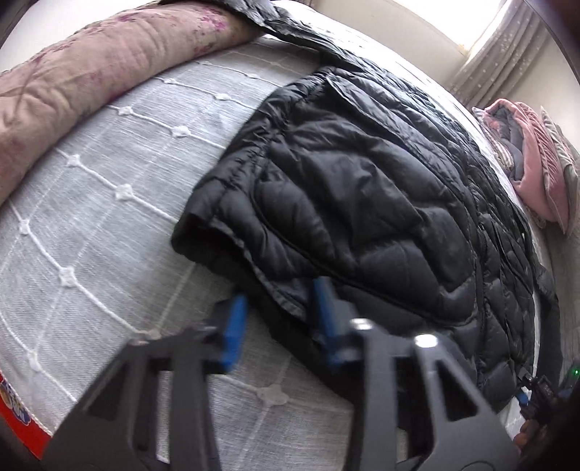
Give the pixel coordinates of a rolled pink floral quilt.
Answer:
(91, 83)

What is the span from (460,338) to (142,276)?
223 millimetres

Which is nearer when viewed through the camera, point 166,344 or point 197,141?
point 166,344

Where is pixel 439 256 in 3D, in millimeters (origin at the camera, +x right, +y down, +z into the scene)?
(116, 18, 134)

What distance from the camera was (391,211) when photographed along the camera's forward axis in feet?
0.459

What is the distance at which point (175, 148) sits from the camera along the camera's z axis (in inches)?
6.66

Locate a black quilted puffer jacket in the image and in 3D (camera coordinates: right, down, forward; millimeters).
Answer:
(362, 188), at (55, -30, 146)

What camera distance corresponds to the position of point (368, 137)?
17.5 centimetres

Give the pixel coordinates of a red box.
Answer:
(18, 409)

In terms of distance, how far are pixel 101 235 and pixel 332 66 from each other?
391mm

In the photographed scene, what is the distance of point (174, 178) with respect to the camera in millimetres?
157

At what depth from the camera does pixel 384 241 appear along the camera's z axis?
134mm

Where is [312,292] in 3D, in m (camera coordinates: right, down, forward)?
(0.016, 0.031, 0.114)

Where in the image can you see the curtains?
(508, 61)

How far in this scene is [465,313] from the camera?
12.0 centimetres

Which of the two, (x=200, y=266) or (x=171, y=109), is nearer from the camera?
(x=200, y=266)

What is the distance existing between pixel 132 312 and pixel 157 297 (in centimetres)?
2.0

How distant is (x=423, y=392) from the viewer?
43mm

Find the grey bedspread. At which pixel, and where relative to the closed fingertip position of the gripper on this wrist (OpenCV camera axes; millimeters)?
(91, 253), offset (-129, -20, -19)

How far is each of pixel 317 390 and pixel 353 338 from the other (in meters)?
0.075

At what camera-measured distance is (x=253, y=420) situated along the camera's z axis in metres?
0.096

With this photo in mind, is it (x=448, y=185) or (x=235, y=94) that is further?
(x=235, y=94)
